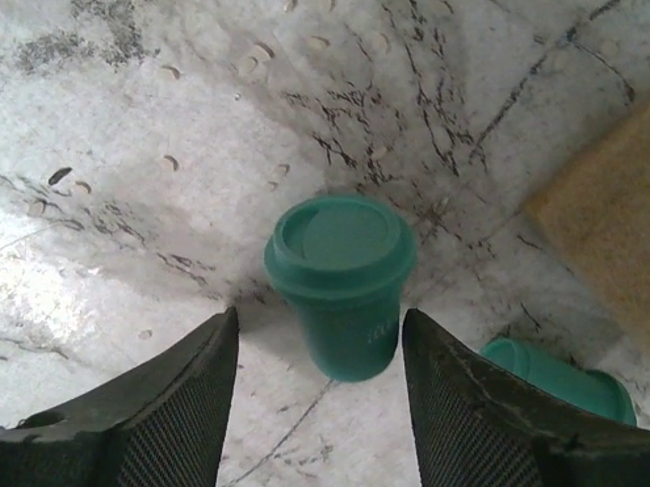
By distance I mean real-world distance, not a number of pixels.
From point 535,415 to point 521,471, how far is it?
0.59 inches

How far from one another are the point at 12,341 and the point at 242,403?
0.231 ft

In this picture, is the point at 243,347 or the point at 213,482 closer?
the point at 213,482

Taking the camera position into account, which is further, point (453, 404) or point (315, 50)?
point (315, 50)

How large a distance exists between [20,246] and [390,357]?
10.2 centimetres

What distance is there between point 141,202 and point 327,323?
5.8cm

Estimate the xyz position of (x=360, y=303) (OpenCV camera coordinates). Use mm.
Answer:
(8, 14, 115)

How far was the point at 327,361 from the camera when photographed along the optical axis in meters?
0.133

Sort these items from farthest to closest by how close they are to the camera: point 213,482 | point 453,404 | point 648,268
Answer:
point 648,268, point 213,482, point 453,404

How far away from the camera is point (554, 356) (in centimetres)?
17.2

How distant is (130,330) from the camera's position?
15.0 cm

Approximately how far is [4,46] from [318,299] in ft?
0.291

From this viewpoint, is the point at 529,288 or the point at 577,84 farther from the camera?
the point at 529,288

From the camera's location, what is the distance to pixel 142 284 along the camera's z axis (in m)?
0.144

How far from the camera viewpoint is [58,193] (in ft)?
0.426

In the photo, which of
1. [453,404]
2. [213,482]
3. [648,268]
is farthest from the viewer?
[648,268]

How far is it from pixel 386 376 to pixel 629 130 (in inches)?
3.94

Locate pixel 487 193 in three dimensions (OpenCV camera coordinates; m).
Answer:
(0.045, -0.014, 0.143)

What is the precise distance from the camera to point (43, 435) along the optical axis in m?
0.062

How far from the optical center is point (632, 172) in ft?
0.455

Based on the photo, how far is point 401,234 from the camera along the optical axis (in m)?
0.120

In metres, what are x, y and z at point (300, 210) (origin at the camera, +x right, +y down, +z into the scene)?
(-0.006, -0.008, 0.129)

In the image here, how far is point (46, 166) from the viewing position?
12.7cm
